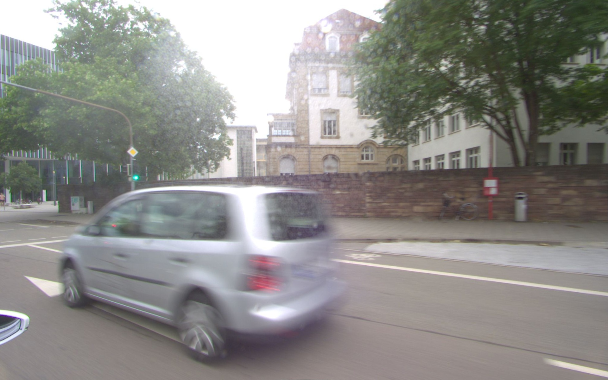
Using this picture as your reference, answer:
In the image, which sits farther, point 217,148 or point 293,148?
point 293,148

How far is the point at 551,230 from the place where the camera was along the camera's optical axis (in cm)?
1062

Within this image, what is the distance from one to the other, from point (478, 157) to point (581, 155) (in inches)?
244

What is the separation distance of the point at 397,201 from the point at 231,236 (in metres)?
12.4

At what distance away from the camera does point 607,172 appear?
1225 centimetres

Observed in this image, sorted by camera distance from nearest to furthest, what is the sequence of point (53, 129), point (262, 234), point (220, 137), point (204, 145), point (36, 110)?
point (262, 234), point (53, 129), point (36, 110), point (204, 145), point (220, 137)

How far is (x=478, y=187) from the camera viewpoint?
1384cm

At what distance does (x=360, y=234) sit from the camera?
3390mm

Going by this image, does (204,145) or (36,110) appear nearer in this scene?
(36,110)

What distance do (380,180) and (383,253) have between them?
7479 mm

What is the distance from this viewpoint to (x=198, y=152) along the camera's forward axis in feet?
90.5

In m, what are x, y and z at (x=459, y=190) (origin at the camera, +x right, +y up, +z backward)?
(7.06, 0.24, -14.13)

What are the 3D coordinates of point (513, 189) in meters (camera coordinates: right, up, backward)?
(9.00, 0.24, -13.35)

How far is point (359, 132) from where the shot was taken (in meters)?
33.5

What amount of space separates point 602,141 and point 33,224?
117 feet

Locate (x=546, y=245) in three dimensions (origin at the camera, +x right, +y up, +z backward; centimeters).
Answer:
(699, -138, -896)

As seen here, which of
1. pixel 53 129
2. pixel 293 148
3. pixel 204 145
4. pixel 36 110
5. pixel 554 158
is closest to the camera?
pixel 53 129

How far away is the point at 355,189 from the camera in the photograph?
1597 centimetres

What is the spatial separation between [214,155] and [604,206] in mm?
26591

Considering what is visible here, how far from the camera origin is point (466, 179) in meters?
14.0

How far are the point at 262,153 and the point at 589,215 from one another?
5595cm

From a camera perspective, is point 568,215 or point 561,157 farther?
point 561,157

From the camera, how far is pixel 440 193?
1439 cm
